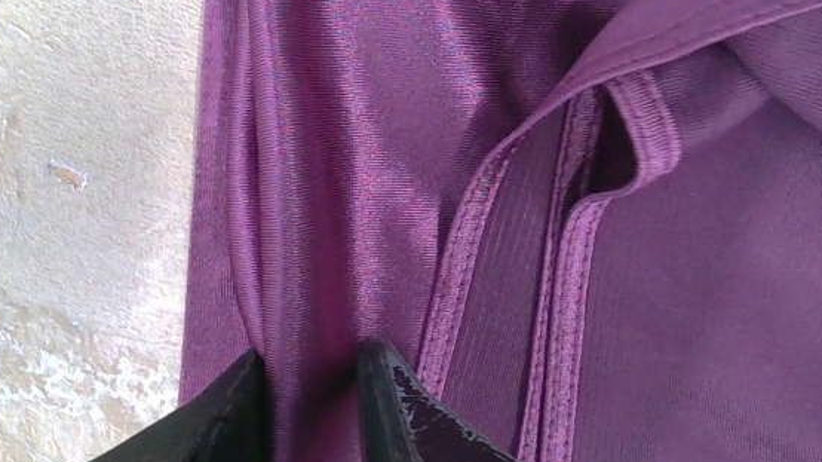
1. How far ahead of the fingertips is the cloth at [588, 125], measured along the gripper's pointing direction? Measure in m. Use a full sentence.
Moving straight along its axis, the tool tip reaches the level of the cloth at [588, 125] after 0.028 metres.
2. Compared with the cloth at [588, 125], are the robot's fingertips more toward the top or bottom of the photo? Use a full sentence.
The robot's fingertips are closer to the bottom edge than the cloth at [588, 125].
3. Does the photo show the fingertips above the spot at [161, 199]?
No.
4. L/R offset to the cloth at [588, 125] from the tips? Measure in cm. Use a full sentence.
Centering the tool tip on the cloth at [588, 125] calls for a sideways translation of 5.7 centimetres right.
